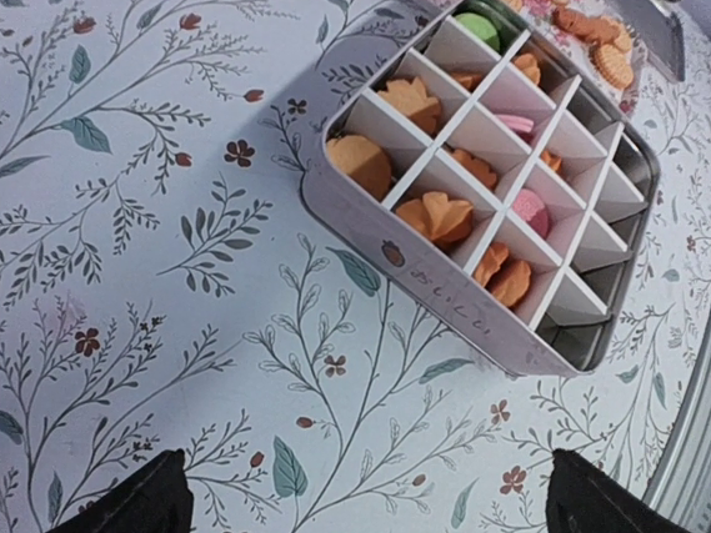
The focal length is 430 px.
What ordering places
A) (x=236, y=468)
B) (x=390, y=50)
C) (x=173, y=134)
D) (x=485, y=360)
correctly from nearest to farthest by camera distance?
(x=236, y=468) < (x=173, y=134) < (x=485, y=360) < (x=390, y=50)

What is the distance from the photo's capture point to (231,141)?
0.728 feet

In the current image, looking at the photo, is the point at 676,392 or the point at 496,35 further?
the point at 676,392

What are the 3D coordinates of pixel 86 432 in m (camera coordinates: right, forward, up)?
(-0.134, 0.172, -0.082)

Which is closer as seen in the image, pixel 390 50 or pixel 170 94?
pixel 170 94

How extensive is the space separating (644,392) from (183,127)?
1.200 feet

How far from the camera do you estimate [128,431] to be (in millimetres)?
178

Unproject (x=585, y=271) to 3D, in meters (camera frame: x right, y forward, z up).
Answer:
(0.151, 0.253, -0.003)

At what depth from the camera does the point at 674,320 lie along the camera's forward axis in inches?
11.45

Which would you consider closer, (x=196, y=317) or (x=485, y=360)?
(x=196, y=317)

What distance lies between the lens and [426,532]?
20.5 cm

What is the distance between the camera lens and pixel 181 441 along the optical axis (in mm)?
185

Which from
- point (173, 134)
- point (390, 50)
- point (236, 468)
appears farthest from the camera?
point (390, 50)

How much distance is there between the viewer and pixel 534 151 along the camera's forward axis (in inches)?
8.35

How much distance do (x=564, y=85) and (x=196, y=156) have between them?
0.235 m

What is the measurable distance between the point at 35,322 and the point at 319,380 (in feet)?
0.499

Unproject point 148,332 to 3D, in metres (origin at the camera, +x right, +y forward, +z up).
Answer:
(-0.102, 0.191, -0.032)

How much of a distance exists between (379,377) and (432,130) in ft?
0.459

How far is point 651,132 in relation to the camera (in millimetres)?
334

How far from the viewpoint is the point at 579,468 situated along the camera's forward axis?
78 mm

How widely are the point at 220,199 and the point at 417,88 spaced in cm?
12.1

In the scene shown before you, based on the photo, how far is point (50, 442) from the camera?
0.542ft

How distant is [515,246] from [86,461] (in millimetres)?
245
